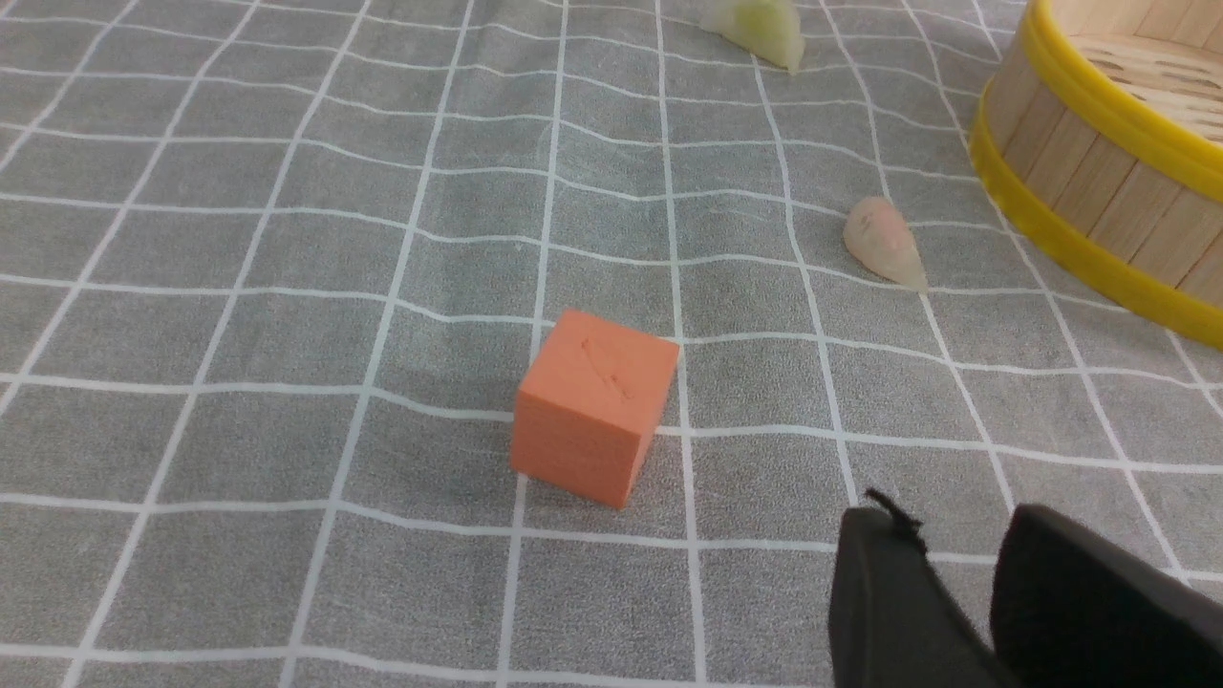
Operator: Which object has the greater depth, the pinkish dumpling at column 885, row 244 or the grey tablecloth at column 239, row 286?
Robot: the pinkish dumpling
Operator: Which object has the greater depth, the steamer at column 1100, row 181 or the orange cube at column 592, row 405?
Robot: the steamer
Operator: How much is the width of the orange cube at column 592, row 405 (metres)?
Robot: approximately 0.035 metres
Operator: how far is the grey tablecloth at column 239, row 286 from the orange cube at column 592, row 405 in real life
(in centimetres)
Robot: approximately 13.4 centimetres
